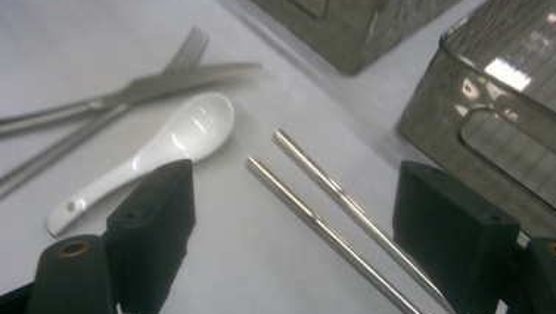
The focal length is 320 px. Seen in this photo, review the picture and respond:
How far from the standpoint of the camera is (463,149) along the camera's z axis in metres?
0.188

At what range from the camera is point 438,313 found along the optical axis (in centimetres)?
17.4

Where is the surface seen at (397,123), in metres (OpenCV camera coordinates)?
(0.085, -0.024, 0.231)

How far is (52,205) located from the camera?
0.642 feet

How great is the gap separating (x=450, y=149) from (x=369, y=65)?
0.097m

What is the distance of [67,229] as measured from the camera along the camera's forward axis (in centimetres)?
18.7

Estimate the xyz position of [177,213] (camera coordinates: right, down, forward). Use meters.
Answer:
(-0.026, 0.015, 0.082)

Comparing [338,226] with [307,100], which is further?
[307,100]

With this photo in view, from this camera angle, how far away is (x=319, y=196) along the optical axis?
0.669 ft

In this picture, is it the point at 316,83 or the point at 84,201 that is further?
the point at 316,83

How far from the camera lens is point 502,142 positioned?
0.727ft

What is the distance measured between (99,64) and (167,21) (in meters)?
0.070

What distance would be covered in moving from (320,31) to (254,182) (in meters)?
0.124

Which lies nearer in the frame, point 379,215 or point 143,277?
point 143,277

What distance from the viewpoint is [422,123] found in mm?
201

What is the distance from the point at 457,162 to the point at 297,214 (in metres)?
0.102

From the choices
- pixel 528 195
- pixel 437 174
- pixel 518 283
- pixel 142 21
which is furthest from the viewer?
pixel 142 21

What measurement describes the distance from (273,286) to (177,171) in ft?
0.378

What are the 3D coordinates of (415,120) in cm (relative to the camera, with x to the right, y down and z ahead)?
(8.6, -2.3, 20.5)

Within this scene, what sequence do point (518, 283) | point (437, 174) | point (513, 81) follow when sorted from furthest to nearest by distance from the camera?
point (513, 81), point (437, 174), point (518, 283)

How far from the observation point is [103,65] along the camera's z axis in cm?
25.3

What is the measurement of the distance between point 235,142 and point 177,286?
9.8 centimetres

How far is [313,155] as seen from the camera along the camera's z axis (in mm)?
218
